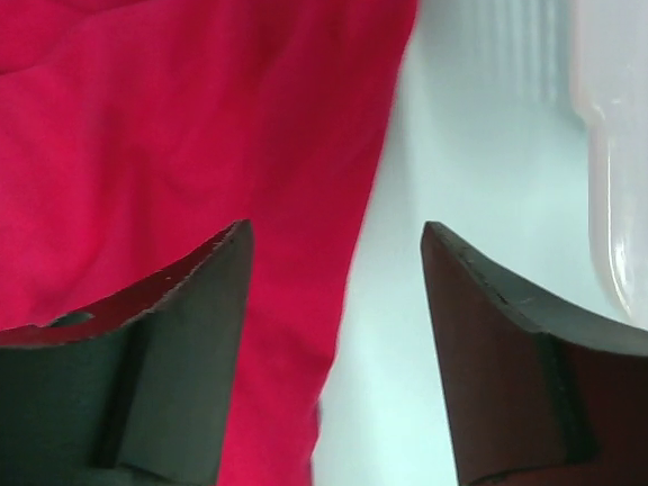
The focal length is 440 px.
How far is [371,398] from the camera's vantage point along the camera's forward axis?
0.786 ft

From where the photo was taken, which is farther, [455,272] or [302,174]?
[302,174]

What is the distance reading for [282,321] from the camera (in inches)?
9.23

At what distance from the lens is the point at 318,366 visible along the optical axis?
23.8 cm

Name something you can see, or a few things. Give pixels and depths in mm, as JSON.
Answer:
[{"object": "red cloth", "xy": [173, 115], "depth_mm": 219}]

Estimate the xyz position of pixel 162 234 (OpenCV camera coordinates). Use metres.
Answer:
(-0.087, -0.005, 0.235)

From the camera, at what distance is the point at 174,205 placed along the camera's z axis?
0.758 feet

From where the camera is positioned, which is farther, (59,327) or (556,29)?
(556,29)

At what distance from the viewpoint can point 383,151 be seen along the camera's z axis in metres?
0.22

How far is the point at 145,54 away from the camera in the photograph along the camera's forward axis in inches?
8.59

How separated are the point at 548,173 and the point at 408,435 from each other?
0.519 ft

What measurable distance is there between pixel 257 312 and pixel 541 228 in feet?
0.50

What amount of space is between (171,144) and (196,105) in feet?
0.08

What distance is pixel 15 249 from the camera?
241 millimetres

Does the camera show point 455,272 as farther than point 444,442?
No

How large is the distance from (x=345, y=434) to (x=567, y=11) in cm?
24.3

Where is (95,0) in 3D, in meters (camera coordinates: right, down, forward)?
(-0.117, -0.124, 0.220)

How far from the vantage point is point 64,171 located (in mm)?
233
